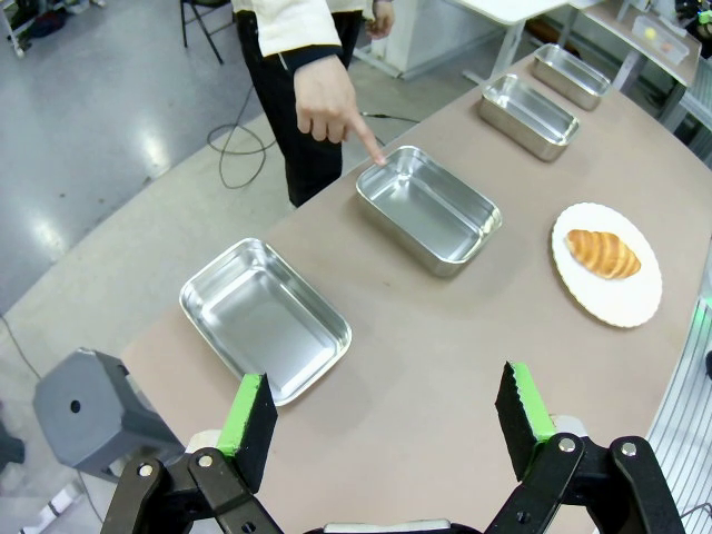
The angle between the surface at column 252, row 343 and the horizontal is 2°.
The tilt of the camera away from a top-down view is 29°.
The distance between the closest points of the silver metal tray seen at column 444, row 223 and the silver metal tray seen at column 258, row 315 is 12.7 centimetres.
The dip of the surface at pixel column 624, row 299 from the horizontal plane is 5°.
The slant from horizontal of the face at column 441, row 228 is 1°.
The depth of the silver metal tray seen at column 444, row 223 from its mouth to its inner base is 4.9 centimetres.
